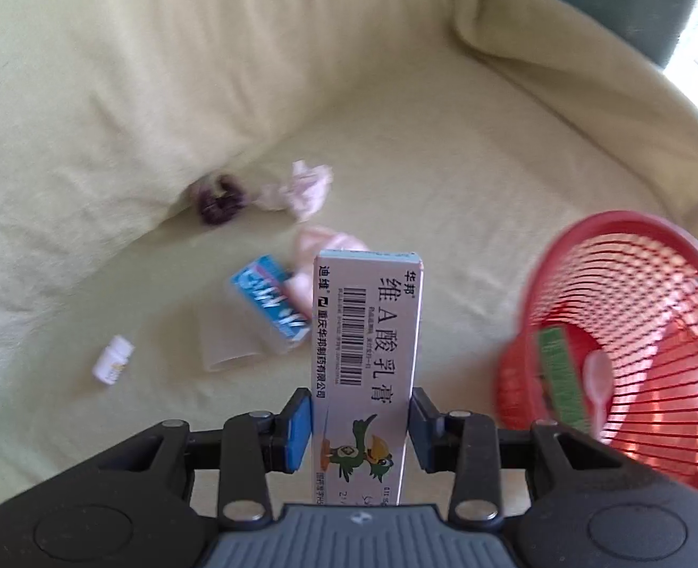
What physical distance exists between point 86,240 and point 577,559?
40.1 centimetres

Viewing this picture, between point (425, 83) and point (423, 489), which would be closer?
point (423, 489)

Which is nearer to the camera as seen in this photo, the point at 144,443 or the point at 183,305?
the point at 144,443

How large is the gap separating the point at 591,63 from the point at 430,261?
0.415 metres

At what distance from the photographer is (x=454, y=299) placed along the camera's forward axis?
408 millimetres

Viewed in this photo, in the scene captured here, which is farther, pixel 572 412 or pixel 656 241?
pixel 572 412

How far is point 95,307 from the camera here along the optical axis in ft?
1.289

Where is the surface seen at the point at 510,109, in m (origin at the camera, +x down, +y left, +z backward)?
(-0.271, -0.246, -0.535)

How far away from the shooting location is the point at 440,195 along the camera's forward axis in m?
0.459

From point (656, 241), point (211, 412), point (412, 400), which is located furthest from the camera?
point (211, 412)

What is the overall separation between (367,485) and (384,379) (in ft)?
0.142

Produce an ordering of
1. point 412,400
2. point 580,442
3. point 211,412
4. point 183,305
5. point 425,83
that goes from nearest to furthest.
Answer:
1. point 580,442
2. point 412,400
3. point 211,412
4. point 183,305
5. point 425,83

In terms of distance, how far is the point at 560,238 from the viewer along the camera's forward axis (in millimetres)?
240

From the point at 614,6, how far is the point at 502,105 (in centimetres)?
27.4

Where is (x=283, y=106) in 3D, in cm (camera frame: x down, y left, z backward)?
(-21.5, 8.1, -44.3)

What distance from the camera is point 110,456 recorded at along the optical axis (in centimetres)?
7.0

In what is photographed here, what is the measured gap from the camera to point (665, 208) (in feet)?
1.630

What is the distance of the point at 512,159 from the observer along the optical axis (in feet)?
1.610

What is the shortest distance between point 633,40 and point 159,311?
0.757 meters

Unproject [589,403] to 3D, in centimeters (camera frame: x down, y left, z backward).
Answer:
(12.3, -24.9, -34.2)

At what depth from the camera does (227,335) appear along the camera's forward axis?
355 millimetres

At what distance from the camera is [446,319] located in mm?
399

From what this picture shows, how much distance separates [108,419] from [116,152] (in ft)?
0.880
